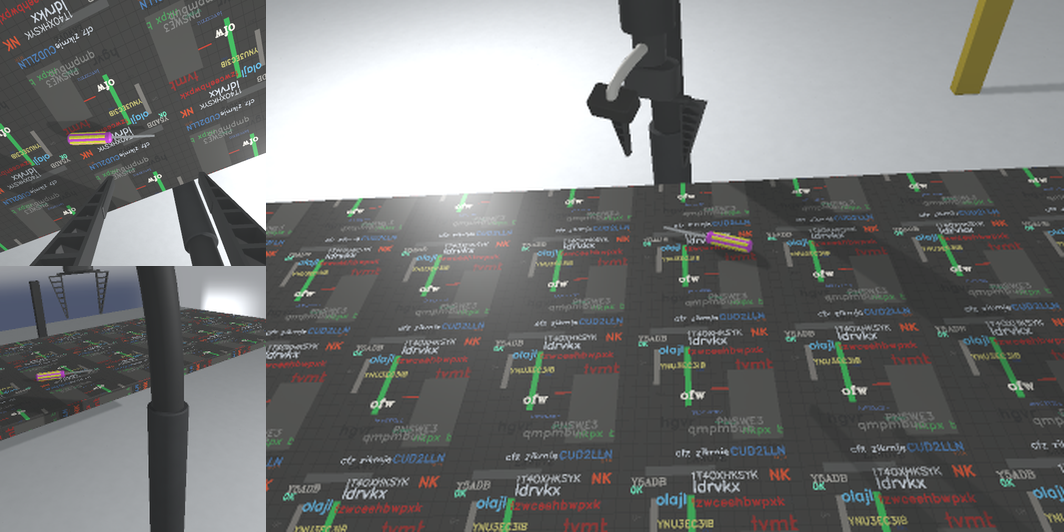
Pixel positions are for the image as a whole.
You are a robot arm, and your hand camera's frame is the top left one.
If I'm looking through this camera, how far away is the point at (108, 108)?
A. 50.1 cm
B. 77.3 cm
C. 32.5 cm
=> C. 32.5 cm
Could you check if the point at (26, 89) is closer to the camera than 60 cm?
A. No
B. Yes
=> B. Yes
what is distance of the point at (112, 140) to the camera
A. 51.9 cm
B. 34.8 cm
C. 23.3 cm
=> B. 34.8 cm
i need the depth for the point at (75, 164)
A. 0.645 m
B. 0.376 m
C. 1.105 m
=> B. 0.376 m
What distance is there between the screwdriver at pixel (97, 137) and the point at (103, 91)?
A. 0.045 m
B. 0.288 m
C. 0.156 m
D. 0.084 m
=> D. 0.084 m
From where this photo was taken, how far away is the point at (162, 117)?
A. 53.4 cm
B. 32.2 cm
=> B. 32.2 cm
